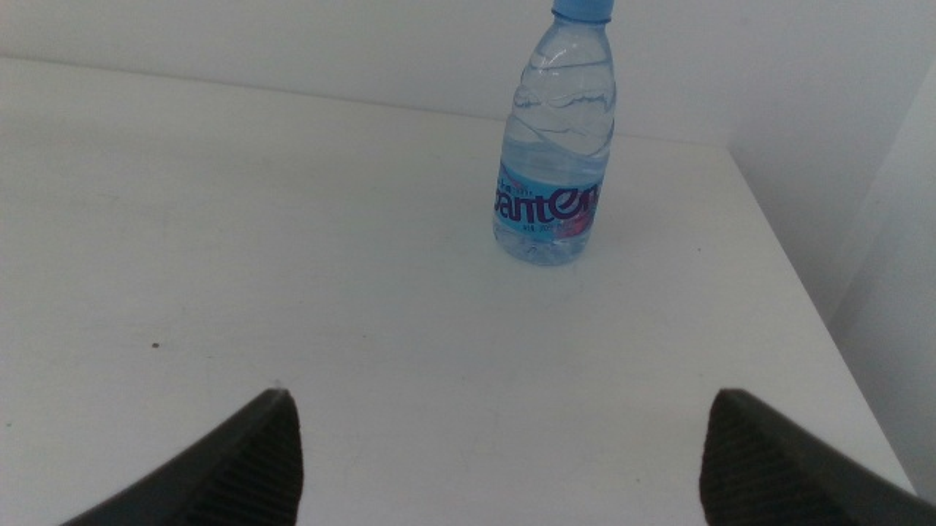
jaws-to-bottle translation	Right 47 millimetres, up 18 millimetres, forward 288 millimetres.
